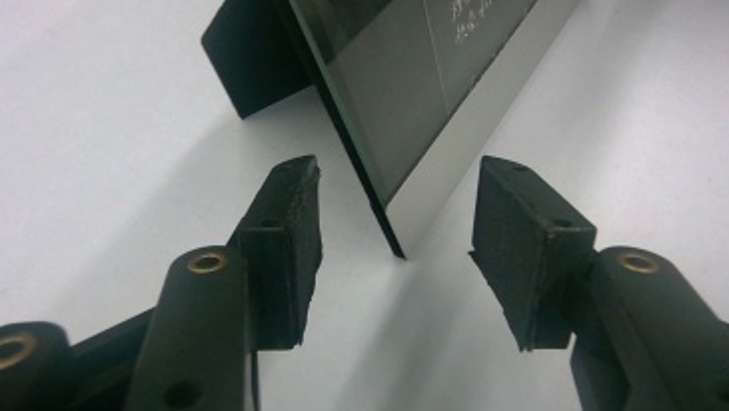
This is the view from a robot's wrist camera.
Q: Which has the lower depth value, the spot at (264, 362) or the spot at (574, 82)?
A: the spot at (264, 362)
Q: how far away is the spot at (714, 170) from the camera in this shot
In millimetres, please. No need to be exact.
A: 148 mm
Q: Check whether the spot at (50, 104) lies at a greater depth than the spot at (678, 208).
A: yes
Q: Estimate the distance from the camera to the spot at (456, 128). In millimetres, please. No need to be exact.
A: 143 mm
